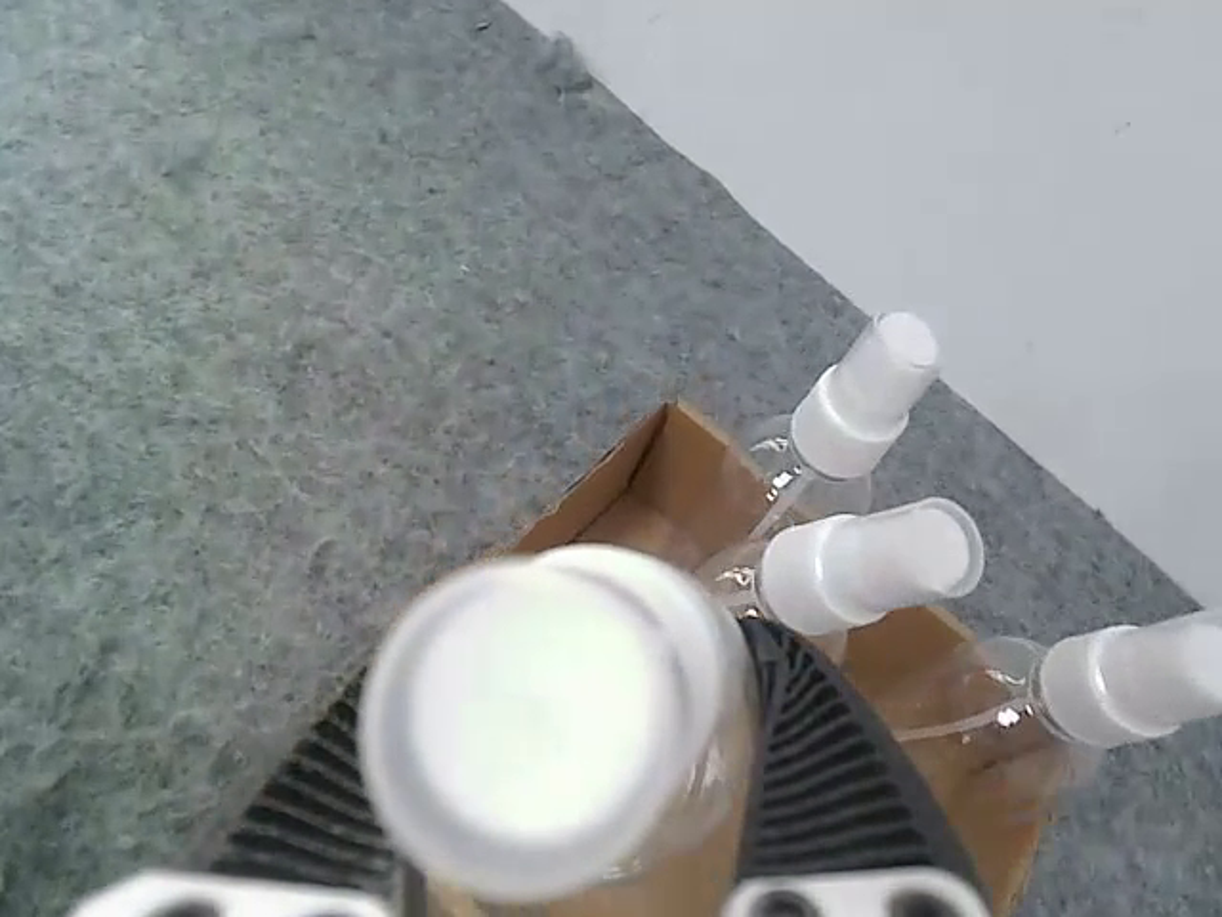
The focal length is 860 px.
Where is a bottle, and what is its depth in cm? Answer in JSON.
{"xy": [558, 705], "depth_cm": 9.1}
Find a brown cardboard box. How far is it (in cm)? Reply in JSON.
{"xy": [642, 497], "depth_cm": 38.5}
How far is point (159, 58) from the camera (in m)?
0.443
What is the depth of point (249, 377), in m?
0.354
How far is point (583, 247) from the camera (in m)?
0.460
